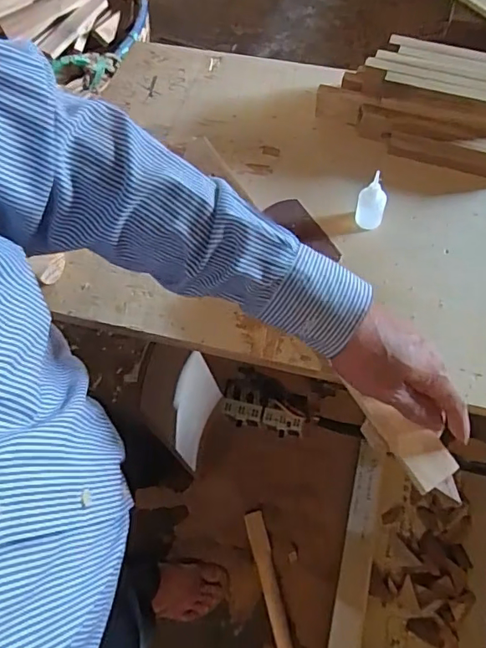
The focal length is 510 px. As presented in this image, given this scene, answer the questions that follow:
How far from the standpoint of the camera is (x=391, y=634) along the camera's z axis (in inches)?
48.56

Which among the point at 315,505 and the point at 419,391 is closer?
the point at 419,391

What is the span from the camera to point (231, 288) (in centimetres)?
39.9

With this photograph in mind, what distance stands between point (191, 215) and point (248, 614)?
120.5 centimetres

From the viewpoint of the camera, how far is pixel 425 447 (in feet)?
1.544

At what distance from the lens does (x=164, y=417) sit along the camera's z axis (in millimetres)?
1022

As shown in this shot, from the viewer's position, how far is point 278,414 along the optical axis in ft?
2.922

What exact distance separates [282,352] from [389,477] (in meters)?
0.886

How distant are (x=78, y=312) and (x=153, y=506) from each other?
918 mm

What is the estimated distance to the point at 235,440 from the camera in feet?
4.714

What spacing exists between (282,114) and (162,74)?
22.1 centimetres

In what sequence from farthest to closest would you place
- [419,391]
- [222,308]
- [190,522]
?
1. [190,522]
2. [222,308]
3. [419,391]

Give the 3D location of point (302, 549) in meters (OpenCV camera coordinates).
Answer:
(0.153, 0.546, 1.329)

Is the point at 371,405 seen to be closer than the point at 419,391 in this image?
No

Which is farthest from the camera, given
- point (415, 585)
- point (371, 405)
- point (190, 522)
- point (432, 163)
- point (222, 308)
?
point (190, 522)

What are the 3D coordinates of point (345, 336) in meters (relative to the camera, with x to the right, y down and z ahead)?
(0.080, 0.009, 0.393)

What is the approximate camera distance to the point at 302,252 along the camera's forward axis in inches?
15.36

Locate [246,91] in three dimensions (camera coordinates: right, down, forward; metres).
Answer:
(0.005, -0.374, 0.773)

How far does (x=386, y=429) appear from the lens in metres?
0.484

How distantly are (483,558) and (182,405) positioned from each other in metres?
0.826

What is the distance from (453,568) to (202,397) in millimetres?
750

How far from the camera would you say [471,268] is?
594mm

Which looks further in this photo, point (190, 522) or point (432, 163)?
point (190, 522)
